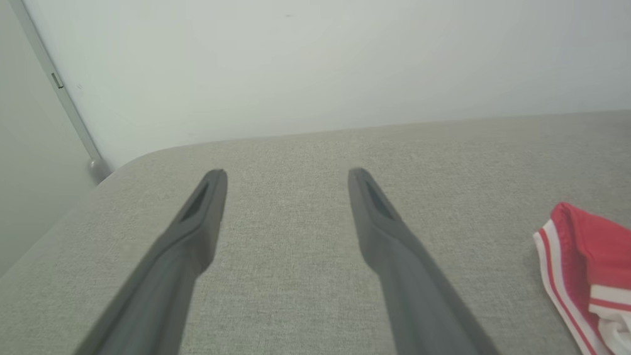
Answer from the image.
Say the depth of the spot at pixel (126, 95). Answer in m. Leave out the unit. 0.703
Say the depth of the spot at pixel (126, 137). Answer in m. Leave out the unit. 0.770
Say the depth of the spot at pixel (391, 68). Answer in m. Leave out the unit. 0.623
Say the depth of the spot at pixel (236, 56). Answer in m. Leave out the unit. 0.632
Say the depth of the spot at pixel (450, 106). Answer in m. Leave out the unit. 0.658
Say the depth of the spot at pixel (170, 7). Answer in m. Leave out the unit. 0.584
